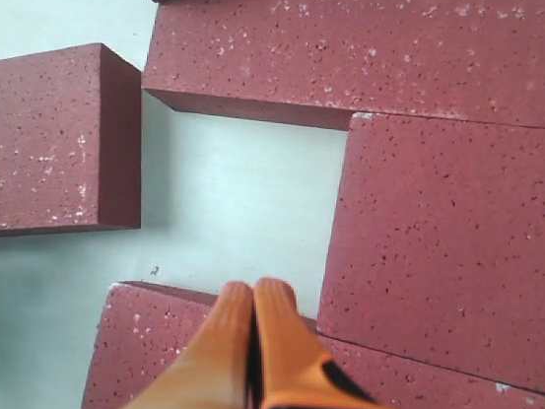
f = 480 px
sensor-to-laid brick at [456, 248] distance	23.8 cm
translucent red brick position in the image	no translucent red brick in this image
